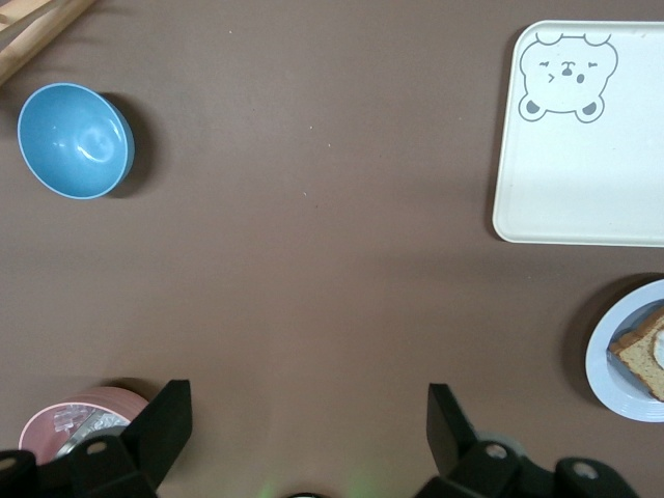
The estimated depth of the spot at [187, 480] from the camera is 669 mm.
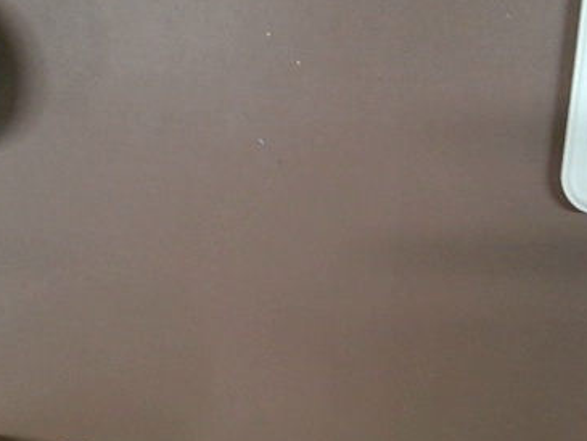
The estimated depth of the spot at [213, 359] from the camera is 579 mm.
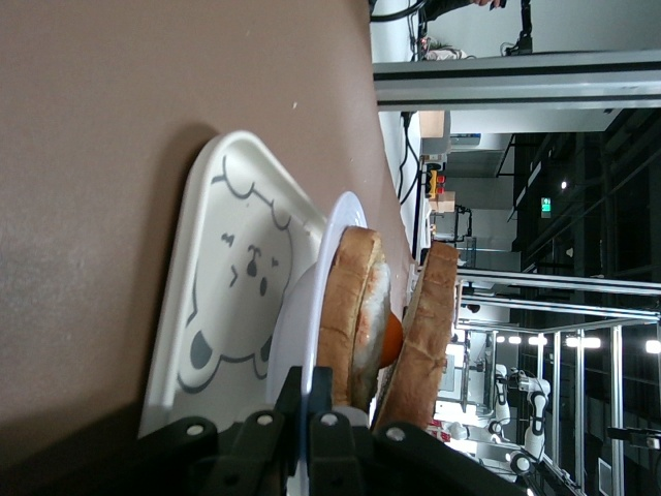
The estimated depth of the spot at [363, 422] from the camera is 136 mm.
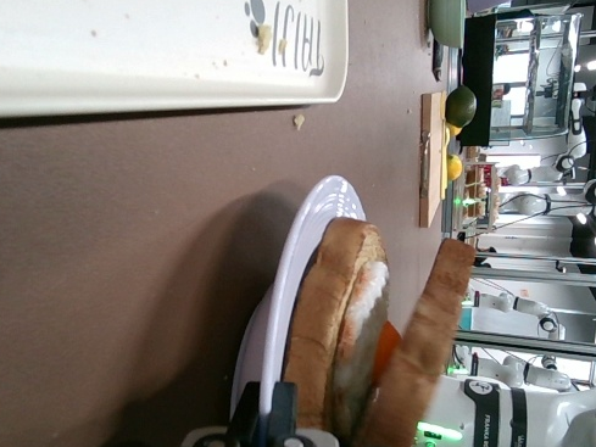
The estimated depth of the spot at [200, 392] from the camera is 176 mm.
